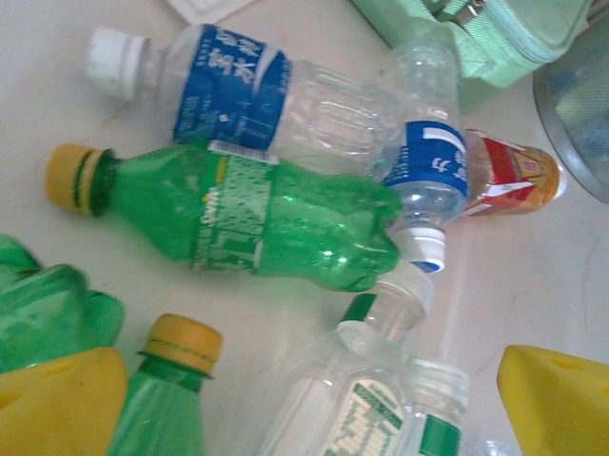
What's the span of the yellow-capped green bottle at (219, 208) along its longest direction? Reply in plain English.
=> Based on the photo, the length of the yellow-capped green bottle at (219, 208) is estimated at 0.150m.
What is the depth value of the mint-green case at (517, 35)? Reply in plain English.
=> From the lens, the mint-green case at (517, 35) is about 0.273m away.
Which is farther away in this picture, the crushed green bottle at (53, 317) or the yellow-capped green bottle at (219, 208)? Reply in plain English.
=> Measured from the camera, the farther of the crushed green bottle at (53, 317) and the yellow-capped green bottle at (219, 208) is the yellow-capped green bottle.
Quick check: width of the yellow-capped green bottle at (219, 208)? Reply in plain English.
=> The width across the yellow-capped green bottle at (219, 208) works out to 0.057m.
